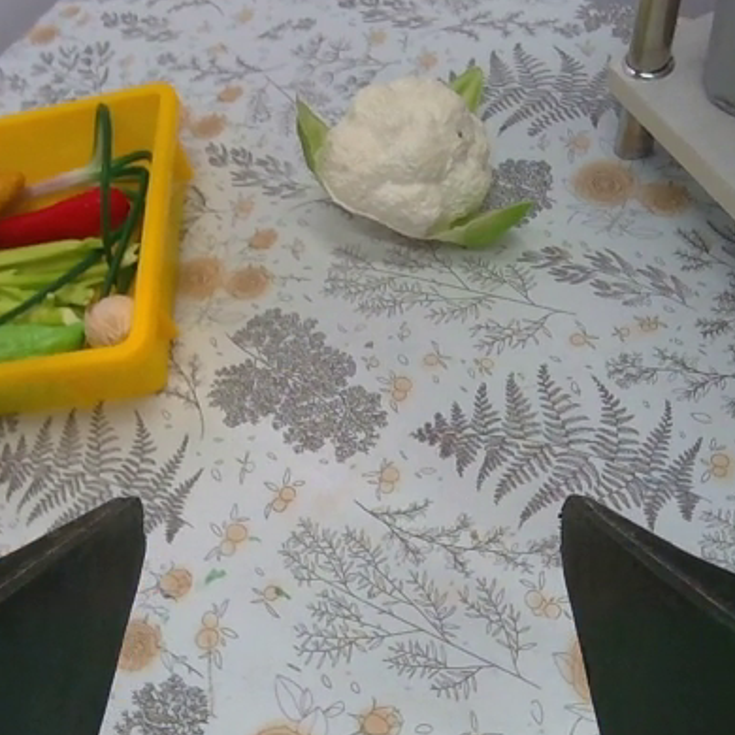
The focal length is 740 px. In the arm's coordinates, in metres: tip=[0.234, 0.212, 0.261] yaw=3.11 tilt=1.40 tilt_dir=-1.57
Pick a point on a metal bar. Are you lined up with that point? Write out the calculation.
Metal bar: pixel (647, 63)
Spot straight below the gripper: (457, 710)
Gap right in the picture ~ 0.142 m
Gap up in the picture ~ 0.349 m
Picture right, in the arm's axes = (cos(yaw), sin(yaw)) = (cos(3.11), sin(3.11)) = (-1.000, 0.032)
Picture up, in the arm's axes = (-sin(yaw), cos(yaw)) = (-0.032, -1.000)
Move = gap right * picture right + gap up * picture up = 0.142 * (-1.000, 0.032) + 0.349 * (-0.032, -1.000) = (-0.153, -0.344) m
Goal = tip + move = (0.234, 0.212) + (-0.153, -0.344) = (0.081, -0.132) m
Distance to move = sqrt((-0.153)**2 + (-0.344)**2) = 0.376 m
Lined up (within 0.02 m)? 0.376 >= 0.02, so no
